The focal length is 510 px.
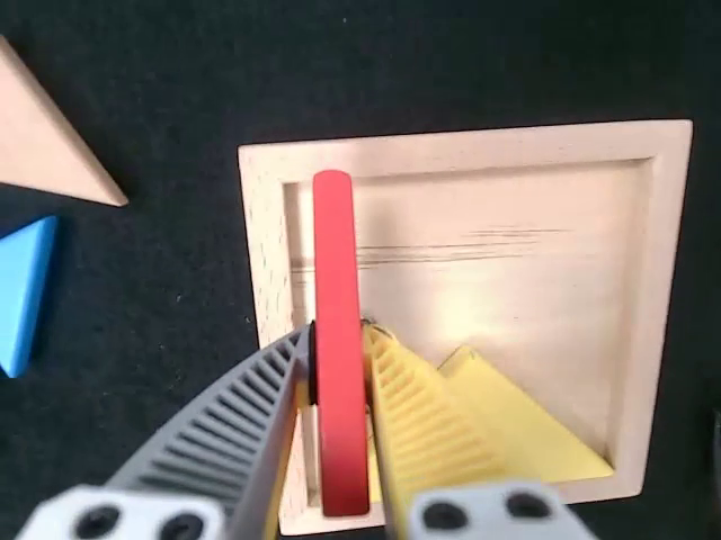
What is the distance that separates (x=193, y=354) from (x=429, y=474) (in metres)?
0.09

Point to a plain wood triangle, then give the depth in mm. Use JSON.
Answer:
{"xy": [44, 140], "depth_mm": 127}

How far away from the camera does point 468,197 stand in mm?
137

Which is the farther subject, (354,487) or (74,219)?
(74,219)

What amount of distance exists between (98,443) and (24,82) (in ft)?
0.34

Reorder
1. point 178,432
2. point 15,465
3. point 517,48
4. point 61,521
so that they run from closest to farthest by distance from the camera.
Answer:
point 61,521, point 178,432, point 517,48, point 15,465

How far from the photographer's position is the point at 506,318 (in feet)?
0.48

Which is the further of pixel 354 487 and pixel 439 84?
pixel 439 84

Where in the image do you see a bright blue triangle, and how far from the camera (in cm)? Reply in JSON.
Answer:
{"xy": [24, 293], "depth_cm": 13.4}

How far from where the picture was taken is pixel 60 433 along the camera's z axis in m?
0.15

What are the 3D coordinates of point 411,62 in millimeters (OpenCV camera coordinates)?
(13, -53, 130)

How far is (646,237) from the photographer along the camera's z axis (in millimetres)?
140

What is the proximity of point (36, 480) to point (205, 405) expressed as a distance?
4.06 inches

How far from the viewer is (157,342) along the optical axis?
0.482ft

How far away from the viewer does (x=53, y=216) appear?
136mm

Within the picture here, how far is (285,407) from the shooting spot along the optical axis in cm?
10.1

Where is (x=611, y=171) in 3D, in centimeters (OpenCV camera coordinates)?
(6.7, -2.6, 13.6)

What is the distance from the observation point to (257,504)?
82 mm
